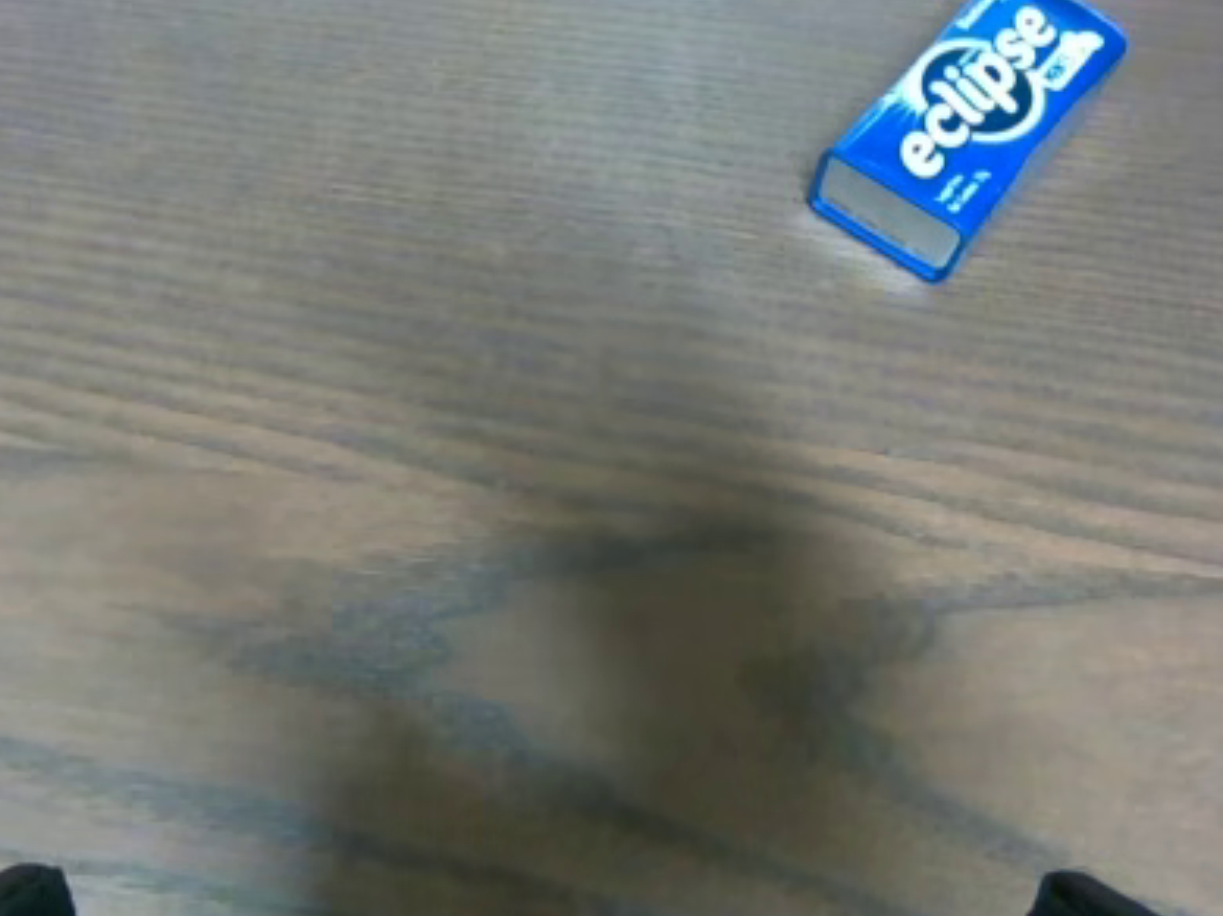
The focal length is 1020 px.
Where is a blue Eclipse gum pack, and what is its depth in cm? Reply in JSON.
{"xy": [914, 180], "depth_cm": 22.6}
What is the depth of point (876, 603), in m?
0.212
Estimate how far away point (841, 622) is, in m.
0.211
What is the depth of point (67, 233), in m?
0.246
